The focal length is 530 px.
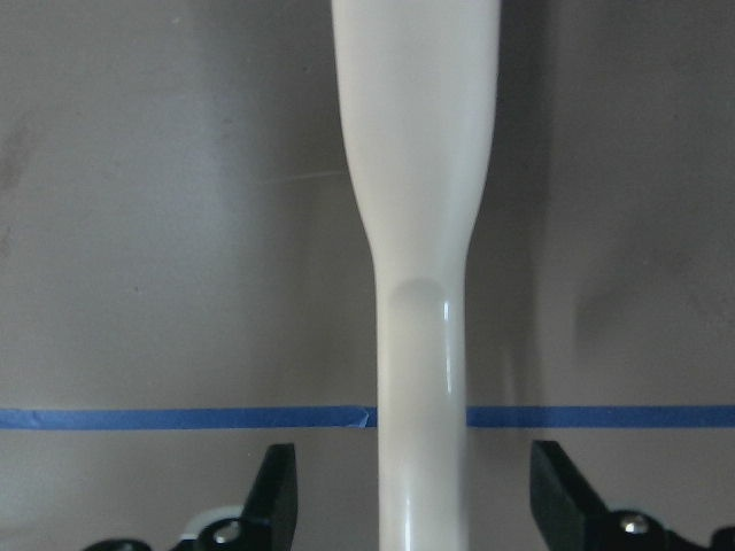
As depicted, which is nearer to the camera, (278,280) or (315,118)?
(315,118)

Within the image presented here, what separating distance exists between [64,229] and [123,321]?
0.139 feet

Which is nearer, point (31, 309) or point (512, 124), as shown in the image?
point (512, 124)

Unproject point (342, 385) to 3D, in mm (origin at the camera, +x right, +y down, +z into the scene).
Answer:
(-11, 43, 215)

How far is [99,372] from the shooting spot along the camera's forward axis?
0.226 meters

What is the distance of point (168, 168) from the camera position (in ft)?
0.634

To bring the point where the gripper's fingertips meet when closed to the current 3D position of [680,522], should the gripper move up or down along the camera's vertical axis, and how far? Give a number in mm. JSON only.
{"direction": "down", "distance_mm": 45}

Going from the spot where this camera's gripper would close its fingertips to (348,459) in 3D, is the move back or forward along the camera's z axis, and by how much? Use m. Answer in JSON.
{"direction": "forward", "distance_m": 0.067}

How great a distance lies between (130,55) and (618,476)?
243mm

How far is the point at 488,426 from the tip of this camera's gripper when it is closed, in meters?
0.064

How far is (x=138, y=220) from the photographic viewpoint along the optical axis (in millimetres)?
201

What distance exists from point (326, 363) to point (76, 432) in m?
0.122

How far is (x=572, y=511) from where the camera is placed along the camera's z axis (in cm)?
11.9

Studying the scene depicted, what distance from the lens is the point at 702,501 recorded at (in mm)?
216

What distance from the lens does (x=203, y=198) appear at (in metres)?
0.195

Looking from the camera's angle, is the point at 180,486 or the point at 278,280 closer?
the point at 278,280

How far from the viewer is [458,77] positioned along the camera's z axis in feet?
0.398

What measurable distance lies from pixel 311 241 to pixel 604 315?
0.362ft

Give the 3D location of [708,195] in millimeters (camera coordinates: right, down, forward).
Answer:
(112, -27, 177)

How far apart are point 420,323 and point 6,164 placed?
0.171 meters

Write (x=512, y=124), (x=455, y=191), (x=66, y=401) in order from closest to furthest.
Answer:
(x=455, y=191) < (x=512, y=124) < (x=66, y=401)

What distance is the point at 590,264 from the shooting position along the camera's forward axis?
18.8 centimetres

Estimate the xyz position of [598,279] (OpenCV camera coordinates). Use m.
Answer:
(0.081, 0.001, 0.190)

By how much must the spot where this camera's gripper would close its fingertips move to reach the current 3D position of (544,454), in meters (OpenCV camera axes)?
(0.034, -0.011, -0.019)

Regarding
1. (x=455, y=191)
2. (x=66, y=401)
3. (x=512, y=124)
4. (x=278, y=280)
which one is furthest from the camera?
(x=66, y=401)

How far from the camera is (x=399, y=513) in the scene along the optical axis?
13.8 cm

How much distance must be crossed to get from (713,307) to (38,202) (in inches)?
9.94
